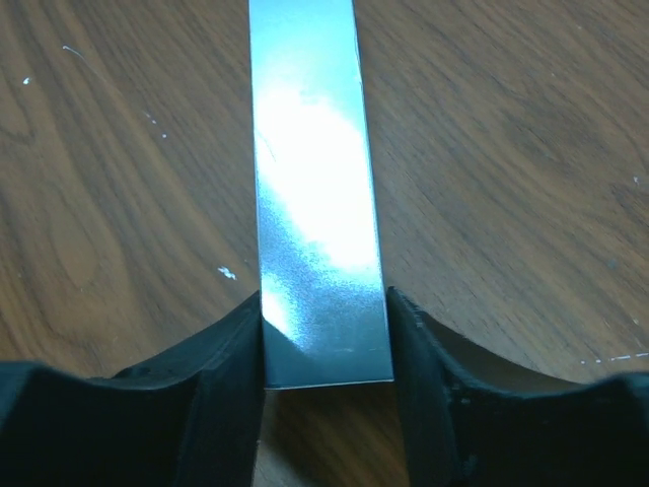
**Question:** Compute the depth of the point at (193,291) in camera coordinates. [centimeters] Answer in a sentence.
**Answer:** The point at (193,291) sits 16.7 centimeters from the camera.

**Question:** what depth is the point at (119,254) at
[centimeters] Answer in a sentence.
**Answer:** Seen from the camera, the point at (119,254) lies at a depth of 17.5 centimeters.

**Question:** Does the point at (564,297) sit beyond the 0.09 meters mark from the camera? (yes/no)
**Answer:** Yes.

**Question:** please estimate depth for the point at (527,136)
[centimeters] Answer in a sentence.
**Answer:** The point at (527,136) appears at a camera distance of 16.3 centimeters.

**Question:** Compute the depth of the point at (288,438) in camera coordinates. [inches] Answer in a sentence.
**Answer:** From the viewpoint of this photo, the point at (288,438) is 5.9 inches away.

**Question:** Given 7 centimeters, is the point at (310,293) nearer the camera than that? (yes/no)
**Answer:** No.

